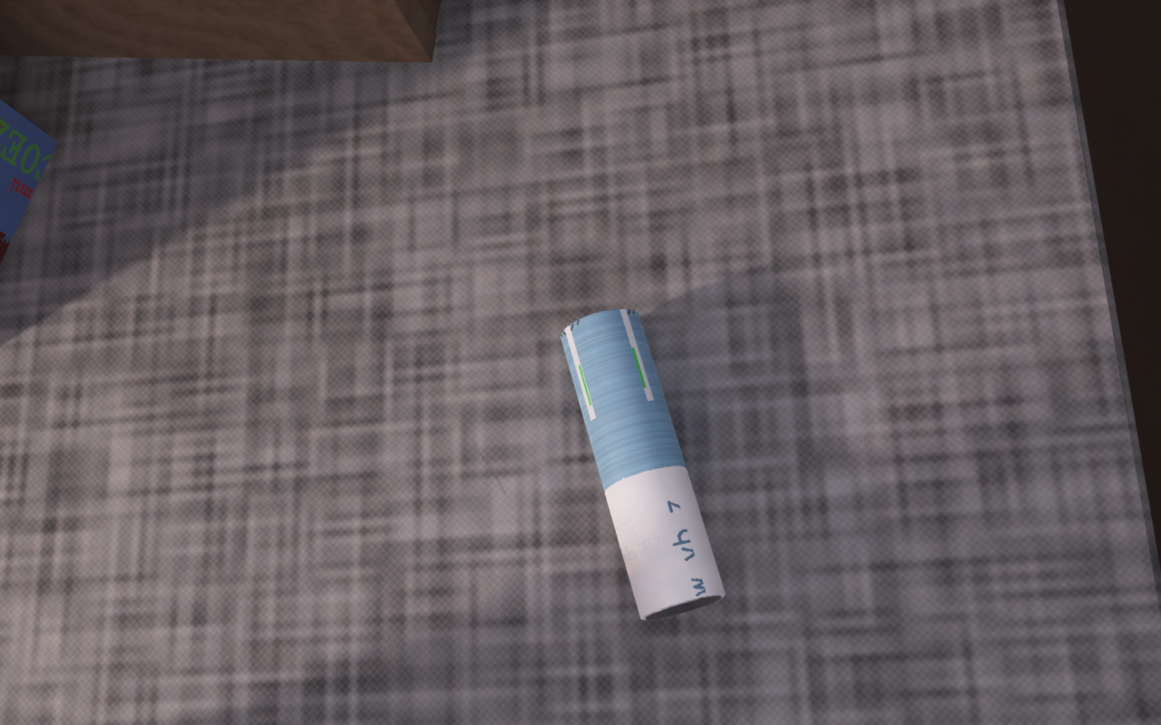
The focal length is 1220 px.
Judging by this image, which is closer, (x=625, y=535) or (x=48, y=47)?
(x=625, y=535)

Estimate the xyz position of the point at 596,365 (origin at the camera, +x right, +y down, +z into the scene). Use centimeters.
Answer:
(0.3, 0.1, 26.1)

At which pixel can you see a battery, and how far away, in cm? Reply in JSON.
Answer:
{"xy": [640, 465], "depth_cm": 25.2}

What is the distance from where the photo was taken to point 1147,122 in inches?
24.73

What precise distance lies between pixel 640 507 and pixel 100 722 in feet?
0.449

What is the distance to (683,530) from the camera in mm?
248

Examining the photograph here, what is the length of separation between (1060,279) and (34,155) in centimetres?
25.7

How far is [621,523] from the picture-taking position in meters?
0.253

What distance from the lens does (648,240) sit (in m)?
0.286

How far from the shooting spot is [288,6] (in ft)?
0.961

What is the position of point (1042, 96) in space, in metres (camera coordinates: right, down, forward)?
(0.105, -0.061, 0.276)

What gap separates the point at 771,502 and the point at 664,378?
0.037m

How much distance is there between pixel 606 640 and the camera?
0.859ft

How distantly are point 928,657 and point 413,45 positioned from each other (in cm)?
18.8

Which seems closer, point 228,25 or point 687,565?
point 687,565

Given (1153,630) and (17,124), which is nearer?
(1153,630)

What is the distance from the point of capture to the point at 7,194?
0.314m

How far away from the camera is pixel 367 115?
0.310 meters
